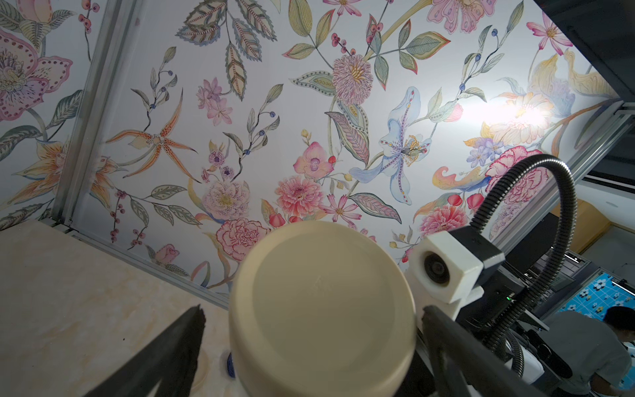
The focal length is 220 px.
Q: Shift the hand to face the round beige lid: how much over and up or down (mm)?
A: Right by 3 mm, up by 9 mm.
